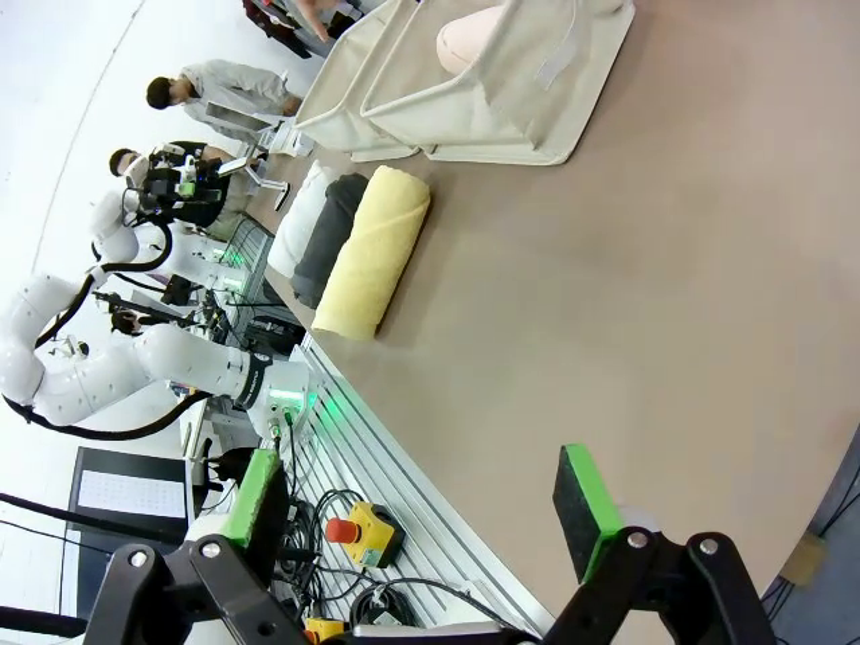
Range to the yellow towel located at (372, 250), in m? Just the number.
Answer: 0.565
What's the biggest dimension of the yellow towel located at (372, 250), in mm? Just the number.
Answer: 209
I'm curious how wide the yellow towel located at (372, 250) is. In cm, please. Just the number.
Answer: 8.0
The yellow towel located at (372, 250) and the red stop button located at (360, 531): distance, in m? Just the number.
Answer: 0.400
